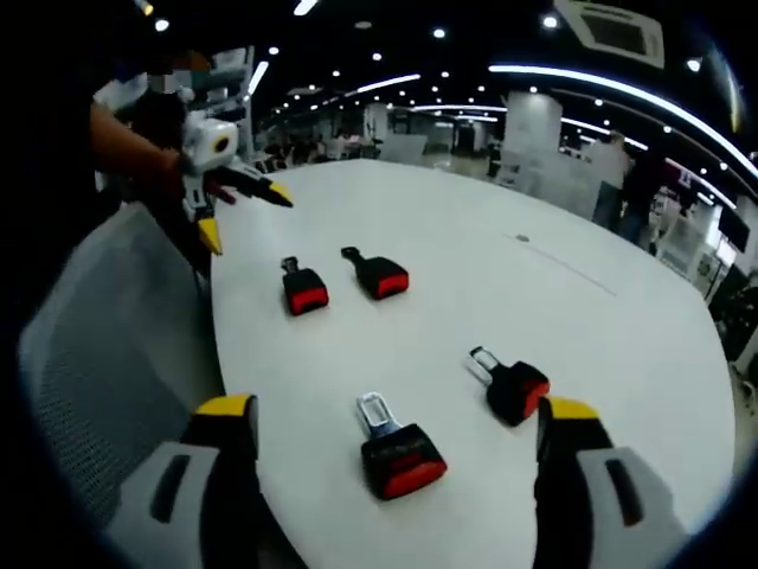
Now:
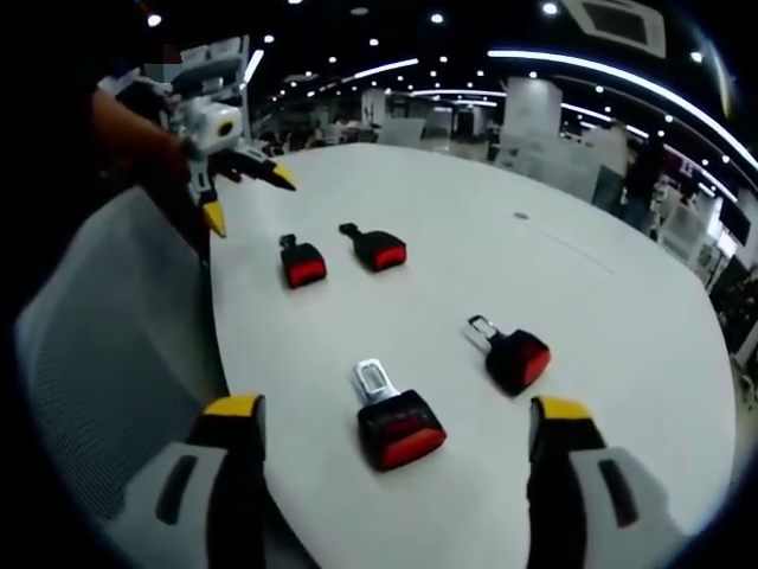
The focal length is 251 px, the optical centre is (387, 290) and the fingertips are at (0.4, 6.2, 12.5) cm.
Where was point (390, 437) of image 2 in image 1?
[393, 469]
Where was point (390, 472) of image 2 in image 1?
[392, 501]
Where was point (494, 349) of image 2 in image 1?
[495, 381]
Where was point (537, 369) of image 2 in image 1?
[536, 400]
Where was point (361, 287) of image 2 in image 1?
[363, 316]
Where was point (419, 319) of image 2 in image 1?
[421, 350]
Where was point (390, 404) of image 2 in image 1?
[393, 438]
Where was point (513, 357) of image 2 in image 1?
[513, 389]
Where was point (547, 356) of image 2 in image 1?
[546, 386]
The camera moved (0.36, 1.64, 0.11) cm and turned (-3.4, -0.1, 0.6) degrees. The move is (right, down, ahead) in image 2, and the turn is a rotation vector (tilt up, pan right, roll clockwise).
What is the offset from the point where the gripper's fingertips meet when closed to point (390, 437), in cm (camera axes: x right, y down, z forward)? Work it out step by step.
In image 1: (393, 469)
Lens distortion: too large to triangulate
Depth ≈ 13.3 cm
Right of the camera ≈ 0.2 cm
Down from the camera ≈ 8.8 cm
From the fingertips = (right, down, depth) − fingertips = (0.2, 8.8, 13.3) − (0.4, 6.2, 12.5) = (-0.2, 2.6, 0.8) cm
Between the fingers? no
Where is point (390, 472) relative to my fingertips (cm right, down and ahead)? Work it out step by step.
In image 1: (392, 501)
Lens distortion: too large to triangulate
Depth ≈ 13.5 cm
Right of the camera ≈ 0.2 cm
Down from the camera ≈ 12.1 cm
From the fingertips = (right, down, depth) − fingertips = (0.2, 12.1, 13.5) − (0.4, 6.2, 12.5) = (-0.2, 5.9, 1.0) cm
Between the fingers? no
